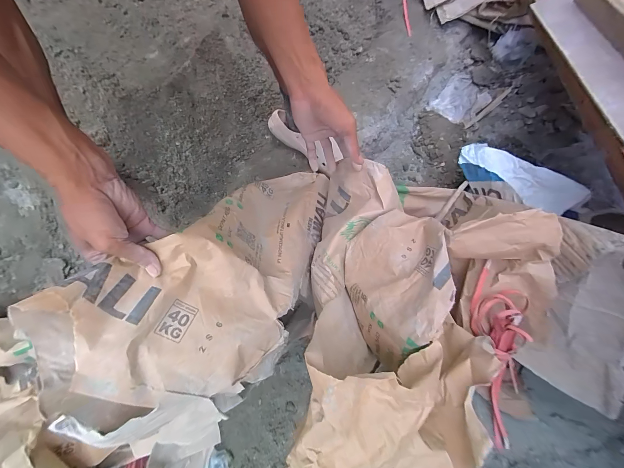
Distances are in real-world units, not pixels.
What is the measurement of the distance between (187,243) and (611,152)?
0.657 metres

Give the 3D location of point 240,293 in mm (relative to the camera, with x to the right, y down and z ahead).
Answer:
(-99, 82, 376)

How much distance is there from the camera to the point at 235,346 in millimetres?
352

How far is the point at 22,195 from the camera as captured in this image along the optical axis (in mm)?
782

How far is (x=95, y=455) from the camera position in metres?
0.507

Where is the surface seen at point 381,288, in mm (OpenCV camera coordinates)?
(113, 89, 440)

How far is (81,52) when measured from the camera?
771mm

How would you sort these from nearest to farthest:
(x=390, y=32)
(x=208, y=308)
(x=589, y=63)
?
(x=208, y=308)
(x=589, y=63)
(x=390, y=32)

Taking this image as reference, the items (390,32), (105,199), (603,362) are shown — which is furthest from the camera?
(390,32)

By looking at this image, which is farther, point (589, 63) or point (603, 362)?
point (589, 63)

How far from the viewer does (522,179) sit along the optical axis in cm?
68.0

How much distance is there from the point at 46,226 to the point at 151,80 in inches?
19.39

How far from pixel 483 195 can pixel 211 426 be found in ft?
2.233

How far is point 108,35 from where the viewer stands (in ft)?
2.599

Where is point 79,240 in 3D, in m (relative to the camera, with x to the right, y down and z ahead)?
(-0.248, 0.008, 0.288)

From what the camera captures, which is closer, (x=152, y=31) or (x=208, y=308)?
(x=208, y=308)

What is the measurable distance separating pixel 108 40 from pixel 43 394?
946mm

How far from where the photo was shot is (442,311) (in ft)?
1.150

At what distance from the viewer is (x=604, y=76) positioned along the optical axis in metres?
0.475

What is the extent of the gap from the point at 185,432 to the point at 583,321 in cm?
61.5

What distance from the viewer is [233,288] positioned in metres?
0.372

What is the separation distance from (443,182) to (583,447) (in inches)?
25.21
